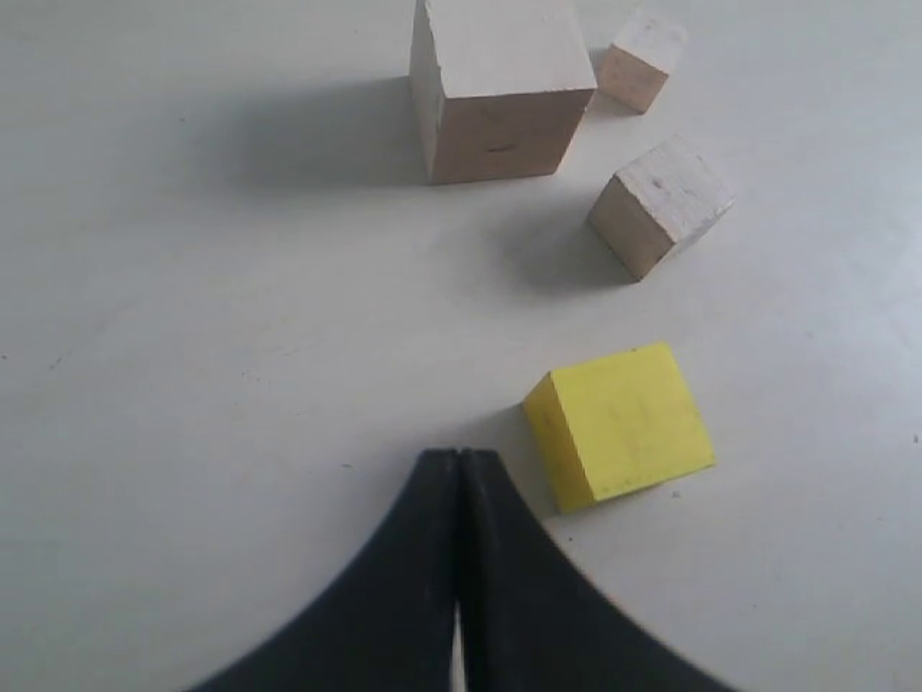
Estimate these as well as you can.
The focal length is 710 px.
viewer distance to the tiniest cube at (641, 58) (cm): 42.2
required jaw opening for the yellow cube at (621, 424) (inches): 3.1
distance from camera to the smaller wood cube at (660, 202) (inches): 14.4
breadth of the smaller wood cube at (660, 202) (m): 0.066
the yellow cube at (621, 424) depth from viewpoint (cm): 30.5
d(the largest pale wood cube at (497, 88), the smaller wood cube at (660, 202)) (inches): 4.0
